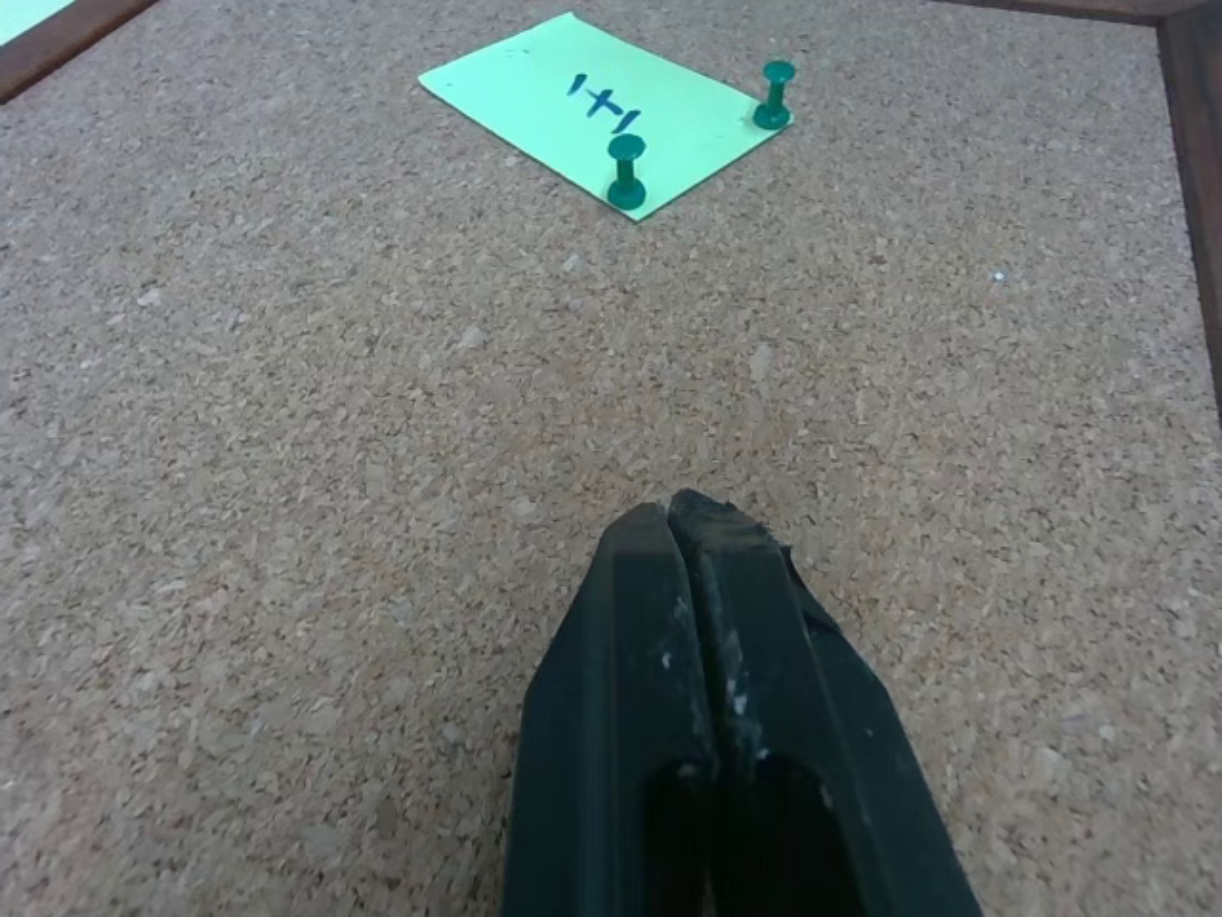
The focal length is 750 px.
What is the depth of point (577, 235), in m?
0.143
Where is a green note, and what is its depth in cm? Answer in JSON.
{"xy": [562, 86], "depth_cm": 17.4}
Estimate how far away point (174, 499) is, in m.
0.111
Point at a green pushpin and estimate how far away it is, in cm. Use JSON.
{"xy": [625, 191], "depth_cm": 14.6}
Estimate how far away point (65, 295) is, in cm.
13.7
